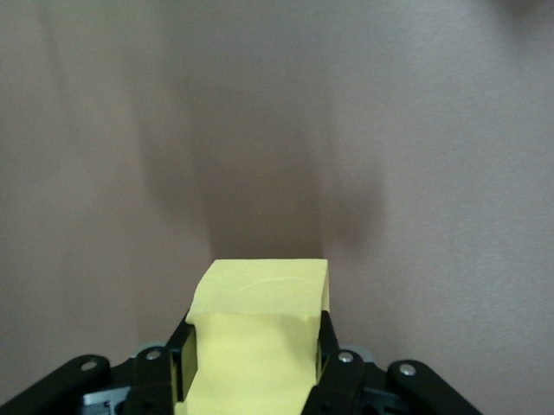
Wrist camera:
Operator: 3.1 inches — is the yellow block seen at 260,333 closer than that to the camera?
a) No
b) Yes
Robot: a)
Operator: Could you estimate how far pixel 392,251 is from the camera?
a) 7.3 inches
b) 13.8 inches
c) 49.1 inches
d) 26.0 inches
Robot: a)
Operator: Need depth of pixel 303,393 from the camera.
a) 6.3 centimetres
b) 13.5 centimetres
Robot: b)
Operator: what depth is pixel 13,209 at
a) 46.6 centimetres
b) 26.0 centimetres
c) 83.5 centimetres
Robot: b)
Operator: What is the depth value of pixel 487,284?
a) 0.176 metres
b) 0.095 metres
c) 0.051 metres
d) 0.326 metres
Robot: a)
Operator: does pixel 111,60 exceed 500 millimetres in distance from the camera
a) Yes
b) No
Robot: b)
